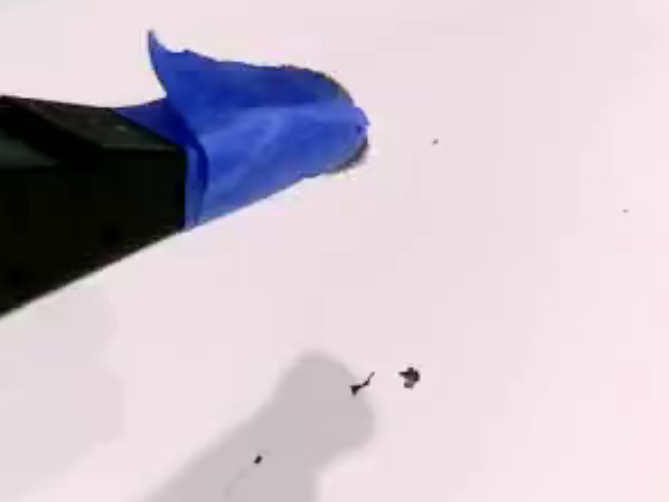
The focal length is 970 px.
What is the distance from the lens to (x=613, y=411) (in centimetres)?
14.4

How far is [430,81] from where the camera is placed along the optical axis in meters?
0.201

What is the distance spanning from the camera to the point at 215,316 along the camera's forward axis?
6.46 inches

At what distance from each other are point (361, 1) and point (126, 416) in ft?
0.393

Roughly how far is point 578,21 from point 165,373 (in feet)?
0.402

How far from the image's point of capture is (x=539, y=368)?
0.150 metres

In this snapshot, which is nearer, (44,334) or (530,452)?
(530,452)

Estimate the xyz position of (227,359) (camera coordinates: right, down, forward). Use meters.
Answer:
(-0.016, 0.017, 0.158)

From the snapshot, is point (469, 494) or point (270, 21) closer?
point (469, 494)

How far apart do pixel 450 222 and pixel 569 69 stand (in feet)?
0.179

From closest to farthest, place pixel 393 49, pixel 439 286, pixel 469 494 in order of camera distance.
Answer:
pixel 469 494 < pixel 439 286 < pixel 393 49

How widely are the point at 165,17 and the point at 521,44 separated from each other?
0.081m

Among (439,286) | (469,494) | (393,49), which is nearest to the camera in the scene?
(469,494)

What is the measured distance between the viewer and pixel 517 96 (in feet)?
0.641

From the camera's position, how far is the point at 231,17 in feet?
0.736

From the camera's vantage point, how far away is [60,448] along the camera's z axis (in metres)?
0.151

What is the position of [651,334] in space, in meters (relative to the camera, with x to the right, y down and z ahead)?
(0.049, 0.015, 0.152)

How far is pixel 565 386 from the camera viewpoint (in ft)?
0.484

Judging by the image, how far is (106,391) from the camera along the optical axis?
0.157 m

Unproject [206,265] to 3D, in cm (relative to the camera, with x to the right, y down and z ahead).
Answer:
(-2.1, 0.2, 17.2)

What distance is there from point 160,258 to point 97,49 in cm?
7.1

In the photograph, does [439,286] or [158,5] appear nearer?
[439,286]
